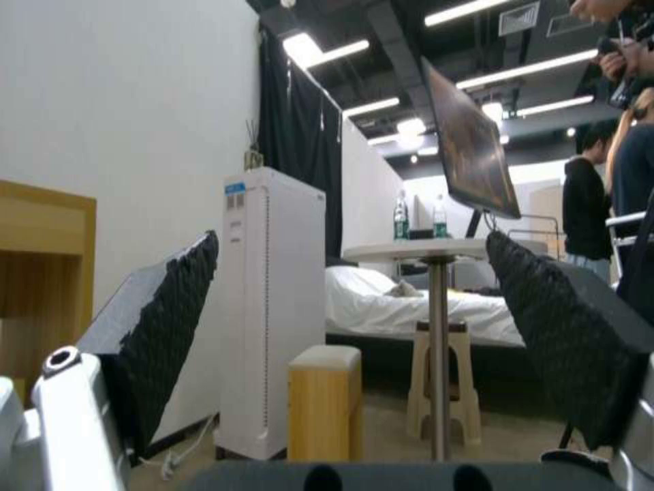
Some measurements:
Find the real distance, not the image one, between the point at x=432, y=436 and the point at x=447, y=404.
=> 10.0 centimeters
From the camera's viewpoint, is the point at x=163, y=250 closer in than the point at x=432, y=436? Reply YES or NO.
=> NO
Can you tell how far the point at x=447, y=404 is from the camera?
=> 109.4 centimeters
